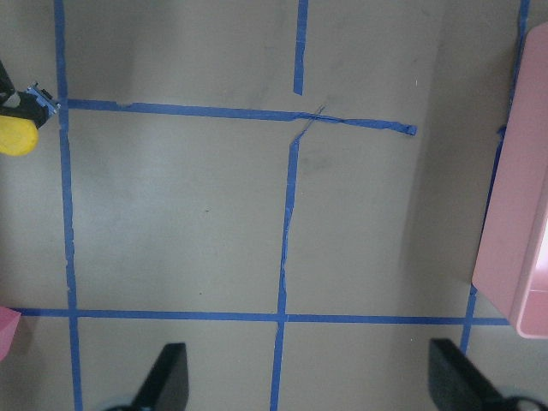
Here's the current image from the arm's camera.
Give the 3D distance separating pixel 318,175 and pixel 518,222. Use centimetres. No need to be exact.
21 cm
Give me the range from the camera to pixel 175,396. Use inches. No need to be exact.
5 in
